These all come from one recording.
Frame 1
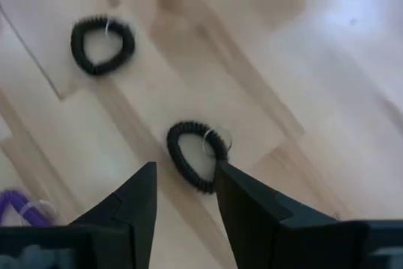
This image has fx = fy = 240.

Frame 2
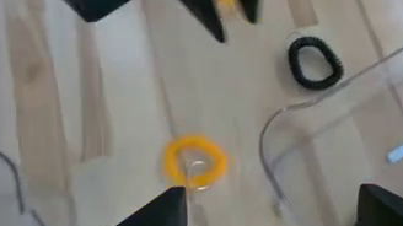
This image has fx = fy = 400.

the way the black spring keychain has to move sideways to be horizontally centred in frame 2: left.
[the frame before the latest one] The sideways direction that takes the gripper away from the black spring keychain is right.
